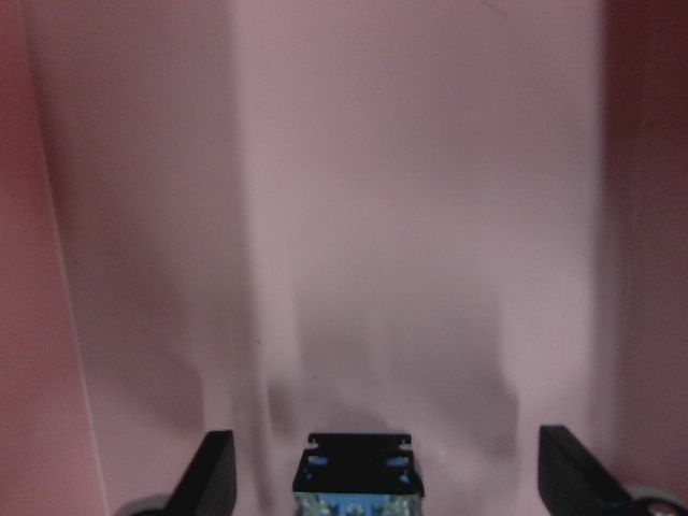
Prompt: Using depth, how far is pixel (535,254) from pixel (309,496)? No need to be exact.
Response: Approx. 90 millimetres.

Prompt: distance from camera to pixel (98,244)? No need to be exact.
Response: Approx. 148 millimetres.

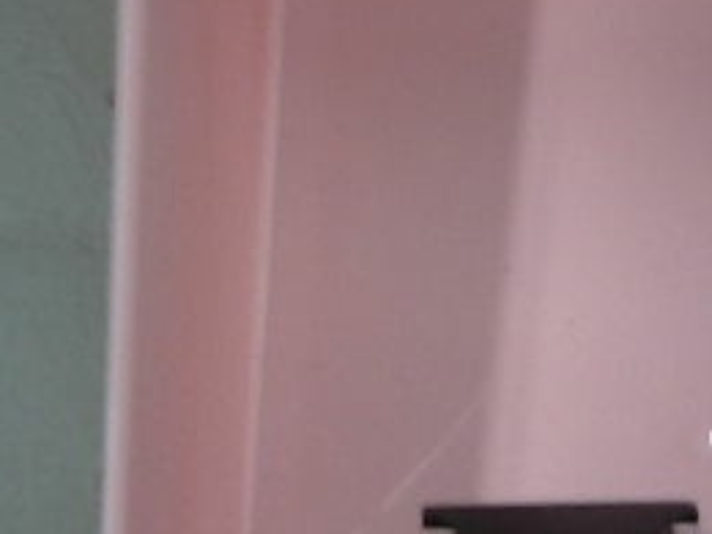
Prompt: Using depth, how far is pixel (469,47) from pixel (546,105)? No need to be exact.
Response: Approx. 22 millimetres.

Prompt: distance from camera to pixel (521,357)? No need to be exact.
Response: Approx. 307 millimetres.

